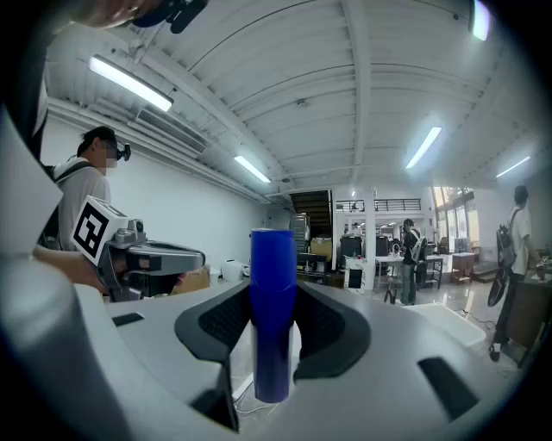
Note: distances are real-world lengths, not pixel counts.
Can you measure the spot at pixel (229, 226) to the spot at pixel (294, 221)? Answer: roughly 1.98 m
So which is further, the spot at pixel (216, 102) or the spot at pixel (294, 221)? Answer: the spot at pixel (294, 221)
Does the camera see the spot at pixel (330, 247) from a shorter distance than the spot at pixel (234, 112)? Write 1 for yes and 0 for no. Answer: 0
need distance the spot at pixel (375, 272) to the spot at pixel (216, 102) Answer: roughly 4.78 m
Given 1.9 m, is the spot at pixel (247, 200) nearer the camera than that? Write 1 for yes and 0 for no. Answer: 0
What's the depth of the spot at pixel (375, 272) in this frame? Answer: roughly 2.82 m
